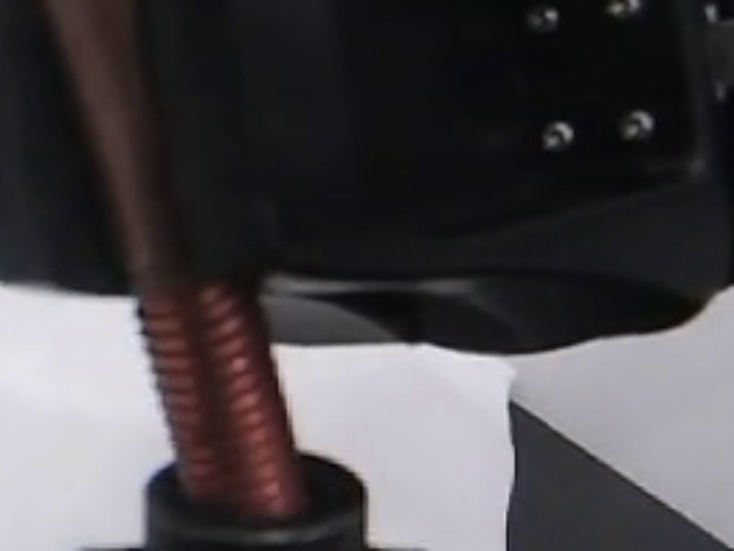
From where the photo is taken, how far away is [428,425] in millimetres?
606

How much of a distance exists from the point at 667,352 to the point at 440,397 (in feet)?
0.432

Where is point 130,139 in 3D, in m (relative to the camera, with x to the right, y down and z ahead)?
(-0.016, -0.009, 0.092)

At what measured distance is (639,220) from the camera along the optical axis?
121mm

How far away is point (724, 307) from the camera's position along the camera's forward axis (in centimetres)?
68.9

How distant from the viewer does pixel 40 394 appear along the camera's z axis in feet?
1.465

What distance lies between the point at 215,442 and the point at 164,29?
0.031 m

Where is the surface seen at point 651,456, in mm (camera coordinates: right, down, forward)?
(142, 92, 720)

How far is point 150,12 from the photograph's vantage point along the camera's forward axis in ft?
0.295

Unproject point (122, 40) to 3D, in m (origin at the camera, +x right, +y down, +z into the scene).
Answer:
(-0.016, -0.015, 0.090)

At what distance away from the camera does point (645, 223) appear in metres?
0.121

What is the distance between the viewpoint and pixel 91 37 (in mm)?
89

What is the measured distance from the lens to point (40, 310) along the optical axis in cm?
48.7

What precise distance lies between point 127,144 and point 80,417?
37.1cm

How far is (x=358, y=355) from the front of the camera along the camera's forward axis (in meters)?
0.620
